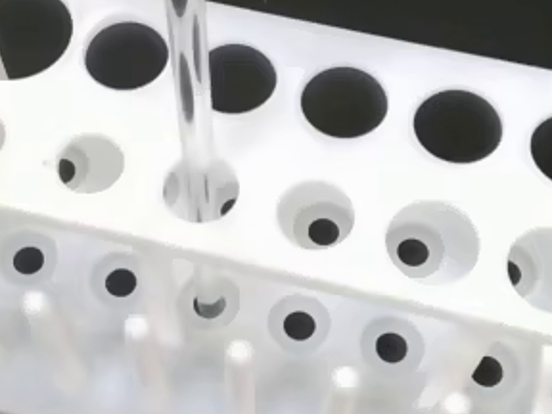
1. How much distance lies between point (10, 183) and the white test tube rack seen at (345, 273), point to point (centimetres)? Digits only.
8.4
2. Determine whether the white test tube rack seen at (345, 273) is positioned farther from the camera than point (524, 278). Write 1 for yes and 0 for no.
0
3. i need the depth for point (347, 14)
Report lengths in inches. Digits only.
16.1
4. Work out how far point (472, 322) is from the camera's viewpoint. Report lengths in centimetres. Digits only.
27.3
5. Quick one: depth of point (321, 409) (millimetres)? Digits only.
344
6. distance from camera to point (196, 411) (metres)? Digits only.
0.343
